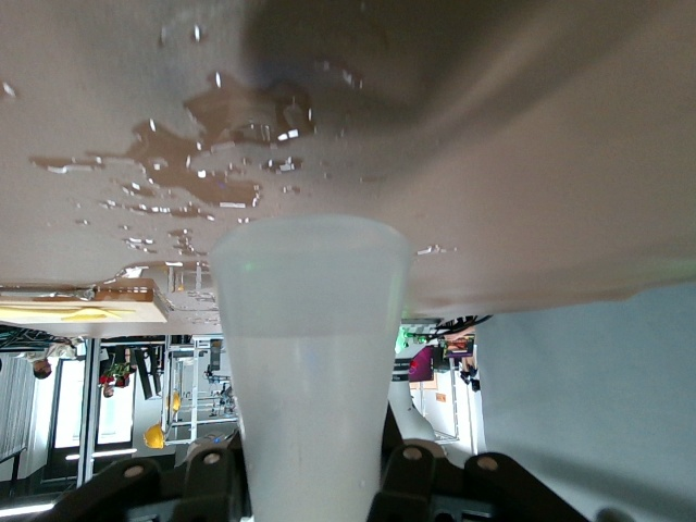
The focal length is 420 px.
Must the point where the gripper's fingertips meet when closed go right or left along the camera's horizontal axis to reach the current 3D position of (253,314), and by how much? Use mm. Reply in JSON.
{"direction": "left", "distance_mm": 18}

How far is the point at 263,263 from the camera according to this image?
0.12 meters

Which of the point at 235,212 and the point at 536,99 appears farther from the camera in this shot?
the point at 235,212

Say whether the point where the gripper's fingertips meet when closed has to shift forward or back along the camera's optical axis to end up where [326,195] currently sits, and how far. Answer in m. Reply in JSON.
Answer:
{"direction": "forward", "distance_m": 0.060}

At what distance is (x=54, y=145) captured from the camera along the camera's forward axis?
16.0 cm

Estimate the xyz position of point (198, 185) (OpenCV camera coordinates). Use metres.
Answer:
(-0.074, -0.038, 0.205)

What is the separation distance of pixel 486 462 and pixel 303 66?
0.12 meters

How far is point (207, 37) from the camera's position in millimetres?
108

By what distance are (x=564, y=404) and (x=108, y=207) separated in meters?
1.88

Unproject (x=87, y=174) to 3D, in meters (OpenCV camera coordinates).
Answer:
(-0.118, -0.040, 0.187)

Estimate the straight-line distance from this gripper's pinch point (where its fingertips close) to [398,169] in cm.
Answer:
11.2

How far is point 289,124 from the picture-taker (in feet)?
0.50

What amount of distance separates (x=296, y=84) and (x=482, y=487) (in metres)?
0.12

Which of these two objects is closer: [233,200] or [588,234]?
[233,200]

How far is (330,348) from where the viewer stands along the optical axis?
12.3cm

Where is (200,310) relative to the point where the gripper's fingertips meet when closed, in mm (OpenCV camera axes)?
(-274, 31, 636)

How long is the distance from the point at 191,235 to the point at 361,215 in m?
0.12

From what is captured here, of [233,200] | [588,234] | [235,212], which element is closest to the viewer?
[233,200]

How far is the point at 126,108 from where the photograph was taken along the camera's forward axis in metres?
0.14

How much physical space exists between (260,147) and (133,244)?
190mm

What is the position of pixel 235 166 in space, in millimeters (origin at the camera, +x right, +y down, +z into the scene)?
(-51, -42, 185)

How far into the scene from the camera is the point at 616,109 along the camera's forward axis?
5.87 inches

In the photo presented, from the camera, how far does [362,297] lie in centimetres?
12.5

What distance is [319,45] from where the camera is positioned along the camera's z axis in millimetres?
113

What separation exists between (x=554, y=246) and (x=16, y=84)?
1.204 ft

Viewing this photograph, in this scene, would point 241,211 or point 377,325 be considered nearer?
point 377,325

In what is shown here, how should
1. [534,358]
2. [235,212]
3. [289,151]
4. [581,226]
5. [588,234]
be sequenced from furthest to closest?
[534,358] > [588,234] > [581,226] > [235,212] > [289,151]
